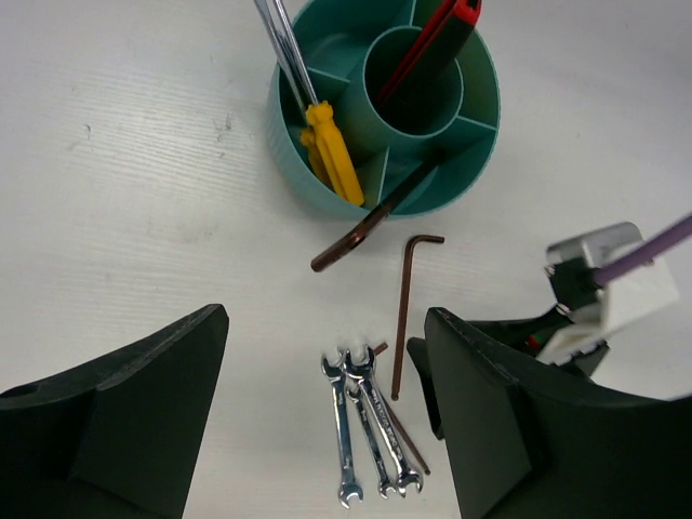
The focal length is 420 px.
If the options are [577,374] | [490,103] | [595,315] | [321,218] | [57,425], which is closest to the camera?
[57,425]

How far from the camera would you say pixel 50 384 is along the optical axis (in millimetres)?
78

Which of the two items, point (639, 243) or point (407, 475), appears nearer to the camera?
point (639, 243)

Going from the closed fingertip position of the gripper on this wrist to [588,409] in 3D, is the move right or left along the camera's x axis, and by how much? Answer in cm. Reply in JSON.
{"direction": "right", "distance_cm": 3.7}

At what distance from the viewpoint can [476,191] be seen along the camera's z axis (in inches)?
15.08

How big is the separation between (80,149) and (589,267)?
1.058ft

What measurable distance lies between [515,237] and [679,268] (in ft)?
0.711

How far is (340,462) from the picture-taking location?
35.3 cm

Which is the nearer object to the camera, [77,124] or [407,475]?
[77,124]

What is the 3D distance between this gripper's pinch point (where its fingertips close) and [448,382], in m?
0.049

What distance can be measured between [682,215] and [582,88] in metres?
0.185

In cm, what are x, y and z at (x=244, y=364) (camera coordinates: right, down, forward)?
(-7.5, 7.7, 32.9)

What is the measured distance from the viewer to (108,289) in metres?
0.301

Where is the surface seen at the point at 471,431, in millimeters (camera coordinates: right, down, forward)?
(31, 40, 100)

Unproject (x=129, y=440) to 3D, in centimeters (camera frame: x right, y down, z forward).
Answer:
(-4.2, 3.5, 8.3)

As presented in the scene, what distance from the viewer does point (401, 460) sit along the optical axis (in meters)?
0.366

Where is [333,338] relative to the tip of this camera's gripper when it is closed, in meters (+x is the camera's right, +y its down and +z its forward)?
(-0.001, 0.043, 0.199)

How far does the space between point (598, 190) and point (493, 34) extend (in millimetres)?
186

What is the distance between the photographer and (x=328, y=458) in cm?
35.0

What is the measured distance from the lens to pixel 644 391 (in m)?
0.447

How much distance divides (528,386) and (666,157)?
1.654 feet

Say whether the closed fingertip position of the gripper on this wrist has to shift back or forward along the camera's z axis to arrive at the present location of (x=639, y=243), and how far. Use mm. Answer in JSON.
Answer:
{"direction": "forward", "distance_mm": 43}

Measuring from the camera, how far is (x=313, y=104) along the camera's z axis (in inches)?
9.91

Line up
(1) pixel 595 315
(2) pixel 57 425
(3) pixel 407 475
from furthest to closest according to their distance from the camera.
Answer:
1. (3) pixel 407 475
2. (1) pixel 595 315
3. (2) pixel 57 425

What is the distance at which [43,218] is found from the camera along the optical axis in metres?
0.288

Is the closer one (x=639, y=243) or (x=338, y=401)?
(x=639, y=243)

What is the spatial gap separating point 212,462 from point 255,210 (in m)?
0.198
